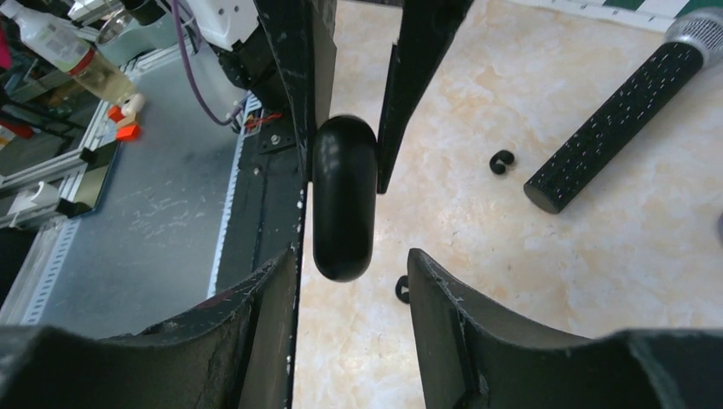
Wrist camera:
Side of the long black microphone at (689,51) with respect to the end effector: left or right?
Aligning the TCP with the long black microphone at (689,51) requires a shift to the right.

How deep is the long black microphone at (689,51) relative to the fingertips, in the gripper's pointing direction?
Along where the gripper points, the separation between its tips and the long black microphone at (689,51) is 226mm.

